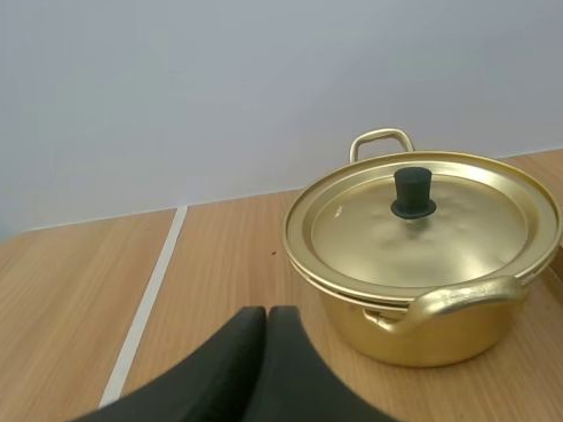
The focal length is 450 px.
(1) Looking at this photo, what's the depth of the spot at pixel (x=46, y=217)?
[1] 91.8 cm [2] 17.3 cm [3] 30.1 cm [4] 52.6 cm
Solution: 4
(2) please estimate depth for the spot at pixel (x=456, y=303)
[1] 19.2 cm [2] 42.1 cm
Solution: 1
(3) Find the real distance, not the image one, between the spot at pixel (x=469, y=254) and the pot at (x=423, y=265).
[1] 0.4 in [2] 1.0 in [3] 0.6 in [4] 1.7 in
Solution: 2
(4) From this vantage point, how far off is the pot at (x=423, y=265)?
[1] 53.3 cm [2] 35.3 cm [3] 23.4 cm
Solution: 3
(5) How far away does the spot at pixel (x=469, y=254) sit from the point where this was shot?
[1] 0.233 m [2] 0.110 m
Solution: 1
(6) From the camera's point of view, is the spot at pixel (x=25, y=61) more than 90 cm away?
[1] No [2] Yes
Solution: 1
